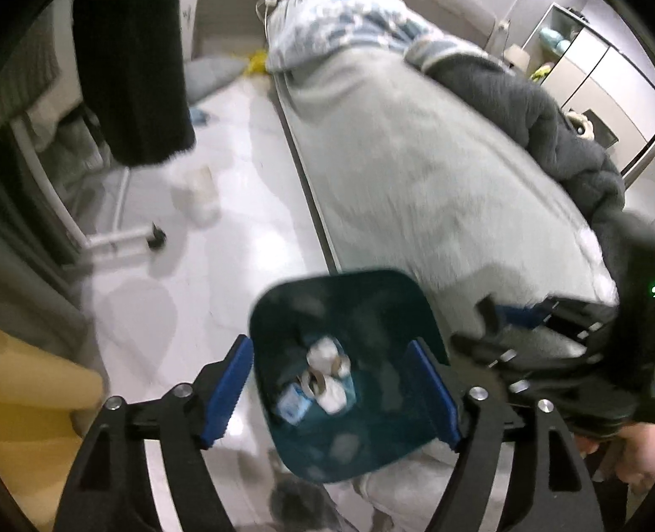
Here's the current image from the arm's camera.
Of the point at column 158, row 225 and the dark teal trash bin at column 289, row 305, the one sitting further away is the point at column 158, row 225.
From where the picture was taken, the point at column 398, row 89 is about 338 mm away.
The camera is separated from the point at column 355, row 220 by 438 mm.
